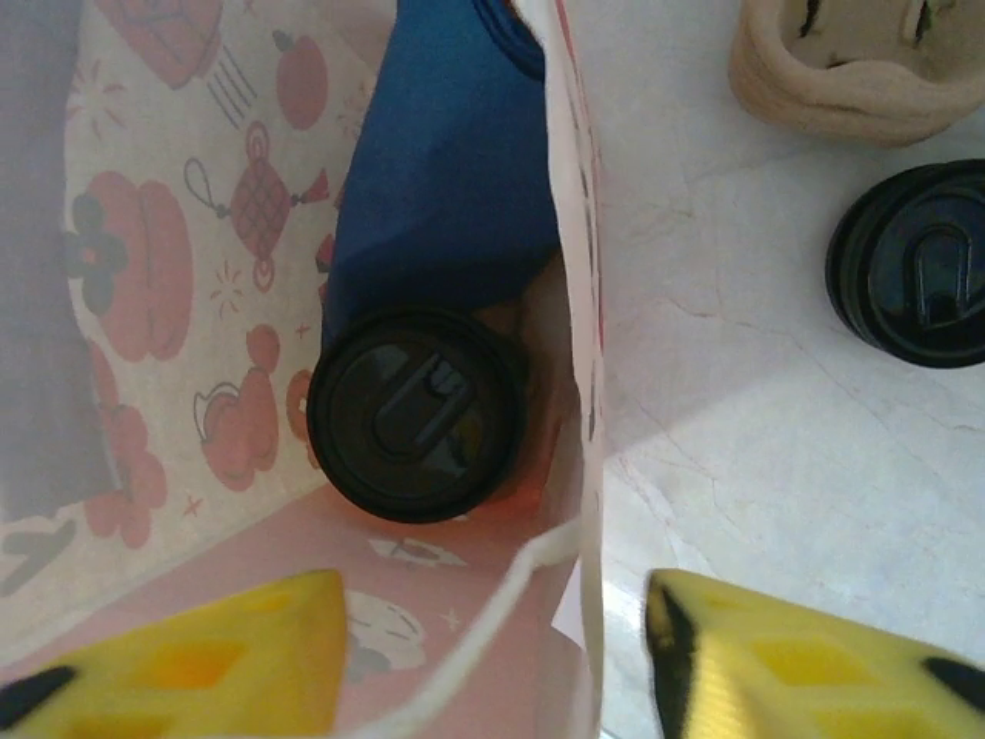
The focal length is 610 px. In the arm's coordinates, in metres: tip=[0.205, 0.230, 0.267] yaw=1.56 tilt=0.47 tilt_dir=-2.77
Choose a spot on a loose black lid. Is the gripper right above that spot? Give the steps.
Loose black lid: at (921, 260)
Going straight down, the gripper lands at: (576, 422)
Offset right in the image ≈ 0.160 m
Offset up in the image ≈ 0.081 m
Image right, in the arm's axes = (cos(yaw), sin(yaw)) = (cos(1.56), sin(1.56)) = (0.011, 1.000)
Image up, in the arm's axes = (-sin(yaw), cos(yaw)) = (-1.000, 0.011)
Move = offset right × image right + offset up × image up = 0.160 × (0.011, 1.000) + 0.081 × (-1.000, 0.011) = (-0.079, 0.161) m
Goal = tip + move = (0.205, 0.230) + (-0.079, 0.161) = (0.126, 0.391) m
Distance to move = √((-0.079)² + 0.161²) = 0.179 m
Lined up (within 0.02 m)? 0.179 ≥ 0.02, so no
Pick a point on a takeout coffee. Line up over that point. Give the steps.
Takeout coffee: at (414, 411)
Going straight down, the gripper lands at: (576, 422)
Offset right in the image ≈ -0.056 m
Offset up in the image ≈ 0.016 m
Image right, in the arm's axes = (cos(yaw), sin(yaw)) = (cos(1.56), sin(1.56)) = (0.011, 1.000)
Image up, in the arm's axes = (-sin(yaw), cos(yaw)) = (-1.000, 0.011)
Move = offset right × image right + offset up × image up = -0.056 × (0.011, 1.000) + 0.016 × (-1.000, 0.011) = (-0.017, -0.056) m
Goal = tip + move = (0.205, 0.230) + (-0.017, -0.056) = (0.188, 0.174) m
Distance to move = √((-0.017)² + (-0.056)²) = 0.059 m
Already lined up (within 0.02 m)? 0.059 ≥ 0.02, so no
